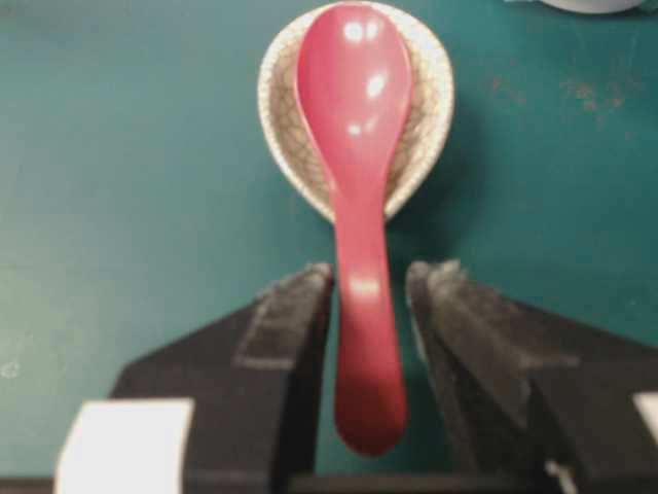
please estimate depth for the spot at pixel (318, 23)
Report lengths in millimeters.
213 millimeters
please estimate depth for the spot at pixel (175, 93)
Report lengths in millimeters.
249 millimeters
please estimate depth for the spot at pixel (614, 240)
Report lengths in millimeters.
214 millimeters
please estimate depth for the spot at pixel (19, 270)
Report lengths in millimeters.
212 millimeters
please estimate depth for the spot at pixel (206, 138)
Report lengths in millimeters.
238 millimeters
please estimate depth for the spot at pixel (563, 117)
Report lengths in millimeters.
239 millimeters
